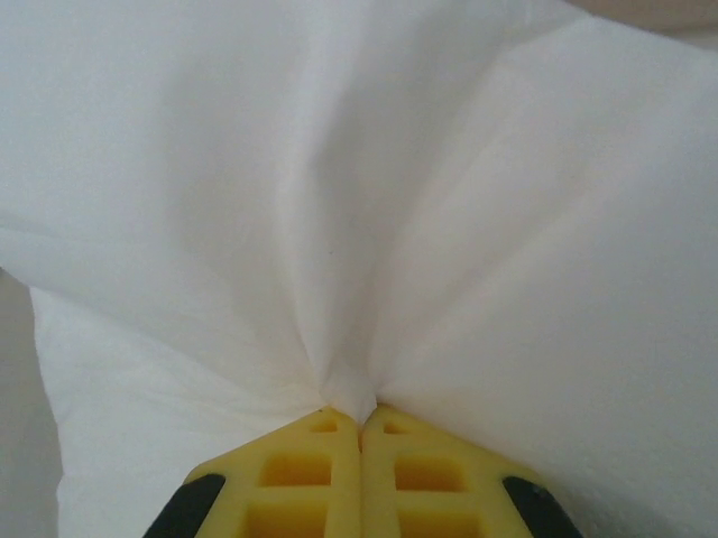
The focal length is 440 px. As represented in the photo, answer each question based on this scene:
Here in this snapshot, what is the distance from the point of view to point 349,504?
57 mm

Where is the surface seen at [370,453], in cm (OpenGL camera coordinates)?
(0.2, -2.9, -7.0)

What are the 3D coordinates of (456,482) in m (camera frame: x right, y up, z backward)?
(0.016, -0.034, -0.069)

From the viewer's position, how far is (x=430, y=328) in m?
0.11

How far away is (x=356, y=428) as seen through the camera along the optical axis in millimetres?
78

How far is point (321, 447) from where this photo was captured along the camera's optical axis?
0.07 m

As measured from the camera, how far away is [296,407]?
0.12 metres

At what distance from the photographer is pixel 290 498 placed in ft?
0.19

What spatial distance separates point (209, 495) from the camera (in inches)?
2.30

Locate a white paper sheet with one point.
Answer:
[359, 202]

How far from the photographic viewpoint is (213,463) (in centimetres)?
6.7
